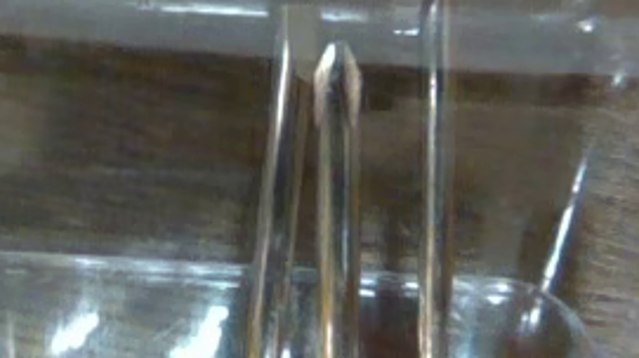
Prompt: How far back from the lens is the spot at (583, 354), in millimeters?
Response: It's about 93mm away.

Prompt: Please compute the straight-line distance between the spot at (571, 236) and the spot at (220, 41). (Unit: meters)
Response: Looks like 0.044m.

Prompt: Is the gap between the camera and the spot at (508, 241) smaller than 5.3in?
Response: yes

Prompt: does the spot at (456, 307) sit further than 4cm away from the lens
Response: yes

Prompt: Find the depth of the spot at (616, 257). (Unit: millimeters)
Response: About 91mm.

